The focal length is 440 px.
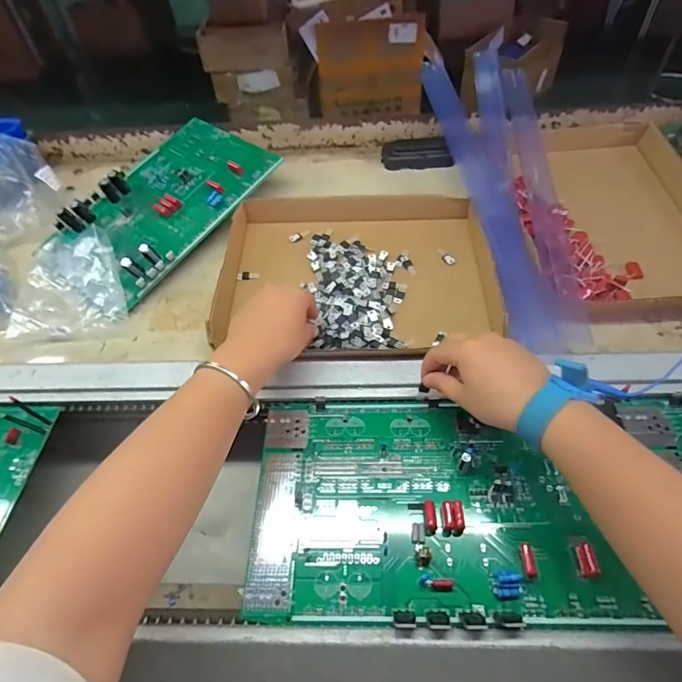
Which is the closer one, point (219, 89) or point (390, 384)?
point (390, 384)

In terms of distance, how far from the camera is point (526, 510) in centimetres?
36.5

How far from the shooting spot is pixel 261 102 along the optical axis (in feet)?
8.423

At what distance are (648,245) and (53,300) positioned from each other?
2.461ft

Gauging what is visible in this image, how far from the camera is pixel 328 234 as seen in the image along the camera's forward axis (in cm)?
58.9

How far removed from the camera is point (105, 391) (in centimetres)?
45.2

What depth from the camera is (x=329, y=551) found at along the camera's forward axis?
1.155 feet

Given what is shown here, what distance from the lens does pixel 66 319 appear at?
0.519 metres

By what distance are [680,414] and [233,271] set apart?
19.66 inches

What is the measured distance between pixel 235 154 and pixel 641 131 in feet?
1.949

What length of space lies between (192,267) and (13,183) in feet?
0.892

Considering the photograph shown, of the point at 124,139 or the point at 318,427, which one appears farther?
the point at 124,139

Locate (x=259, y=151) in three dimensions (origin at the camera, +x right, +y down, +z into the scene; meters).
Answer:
(-0.118, -0.276, 0.642)

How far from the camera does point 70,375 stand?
468 mm

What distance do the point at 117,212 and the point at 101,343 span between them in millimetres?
214

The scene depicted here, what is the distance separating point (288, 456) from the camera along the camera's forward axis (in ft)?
1.336

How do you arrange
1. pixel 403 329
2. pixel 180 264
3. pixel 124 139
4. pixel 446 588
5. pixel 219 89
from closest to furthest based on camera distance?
1. pixel 446 588
2. pixel 403 329
3. pixel 180 264
4. pixel 124 139
5. pixel 219 89

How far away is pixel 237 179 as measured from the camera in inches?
24.00

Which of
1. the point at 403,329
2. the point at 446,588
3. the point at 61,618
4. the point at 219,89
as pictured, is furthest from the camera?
the point at 219,89

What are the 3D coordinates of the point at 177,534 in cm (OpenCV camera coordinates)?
(-10.6, 12.6, 28.8)

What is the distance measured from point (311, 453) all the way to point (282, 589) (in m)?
0.112

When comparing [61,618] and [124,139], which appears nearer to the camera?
[61,618]

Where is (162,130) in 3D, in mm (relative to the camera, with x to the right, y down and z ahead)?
(-281, -331, 696)
